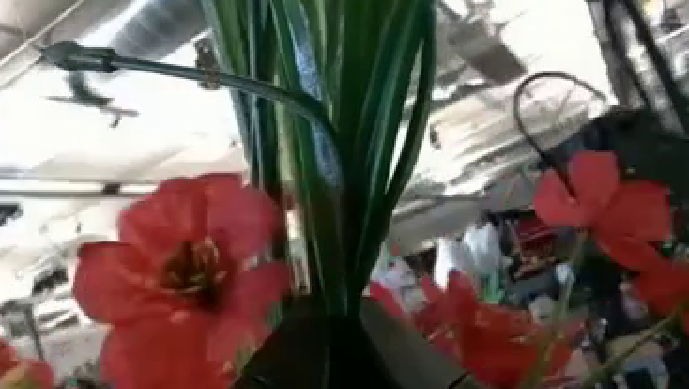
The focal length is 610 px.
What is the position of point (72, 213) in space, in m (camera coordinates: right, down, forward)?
(-2.014, 0.136, 4.310)

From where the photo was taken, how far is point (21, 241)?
437.5 centimetres

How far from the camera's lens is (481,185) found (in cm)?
441.6

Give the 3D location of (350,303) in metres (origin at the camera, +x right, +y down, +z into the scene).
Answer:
(0.001, 0.018, 0.099)

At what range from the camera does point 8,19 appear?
3011 mm

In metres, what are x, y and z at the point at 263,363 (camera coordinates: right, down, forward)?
(-0.010, 0.021, 0.076)

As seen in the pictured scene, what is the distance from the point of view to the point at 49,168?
3.92m

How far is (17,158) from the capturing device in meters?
3.73

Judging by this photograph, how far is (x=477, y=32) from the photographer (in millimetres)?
4196

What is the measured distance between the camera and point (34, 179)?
3.96m

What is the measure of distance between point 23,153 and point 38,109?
16.21 inches

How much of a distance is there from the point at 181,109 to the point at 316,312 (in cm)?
399.8

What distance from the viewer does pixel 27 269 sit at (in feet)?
14.97

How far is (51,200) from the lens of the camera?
4092 mm
